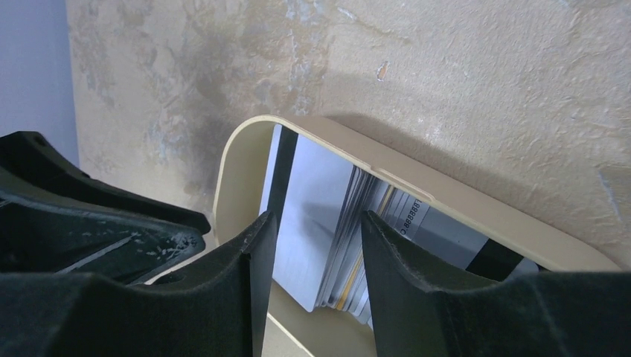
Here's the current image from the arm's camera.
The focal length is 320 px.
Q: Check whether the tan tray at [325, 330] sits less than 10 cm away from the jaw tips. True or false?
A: True.
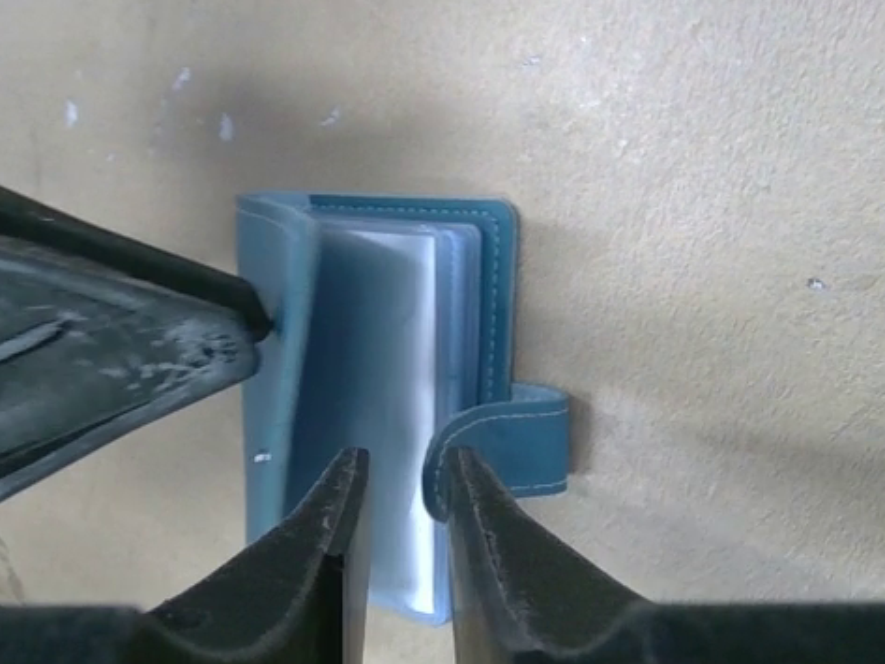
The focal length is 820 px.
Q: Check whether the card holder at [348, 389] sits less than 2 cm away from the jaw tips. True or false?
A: False.
